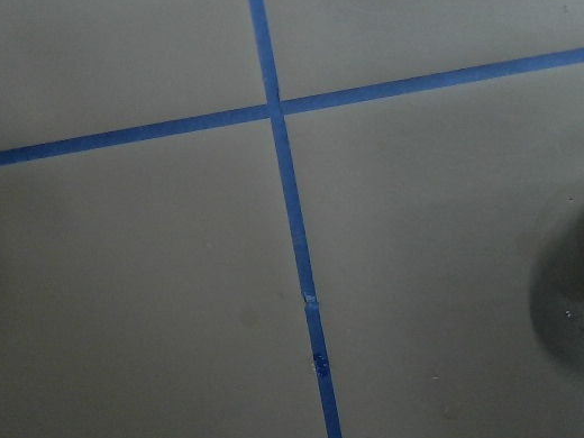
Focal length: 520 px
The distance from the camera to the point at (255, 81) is 35 cm.
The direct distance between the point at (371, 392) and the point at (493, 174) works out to 17 cm.
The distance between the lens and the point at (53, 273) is 36 cm.
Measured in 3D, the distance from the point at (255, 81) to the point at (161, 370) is 21 cm.
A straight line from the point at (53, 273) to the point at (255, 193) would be 15 cm long.
